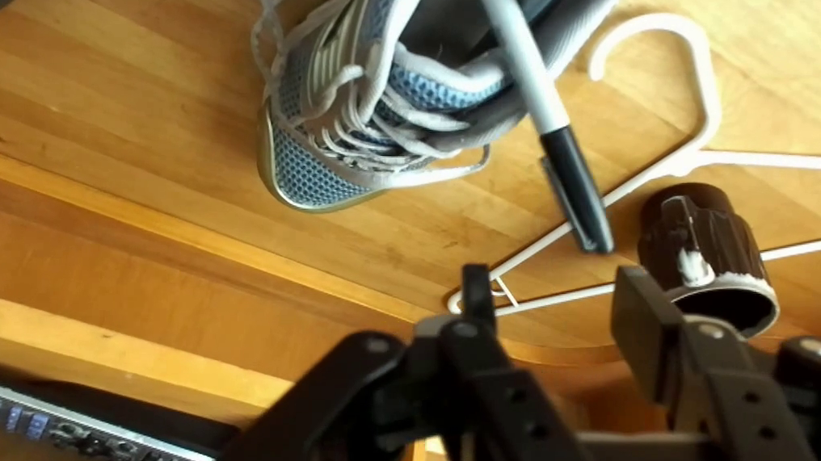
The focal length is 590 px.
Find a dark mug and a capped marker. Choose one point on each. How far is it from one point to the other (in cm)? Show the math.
Dark mug: pixel (730, 245), depth: about 34.6 cm
Capped marker: pixel (522, 52), depth: about 21.1 cm
Difference across the image: about 15.6 cm
Depth difference = 34.6 - 21.1 = 13.5 cm
Straight-line distance = sqrt(difference across the image^2 + depth difference^2) = sqrt(15.6^2 + 13.5^2) = 20.6 cm
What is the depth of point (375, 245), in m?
0.462
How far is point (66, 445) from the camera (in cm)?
30.6
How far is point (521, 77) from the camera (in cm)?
21.5
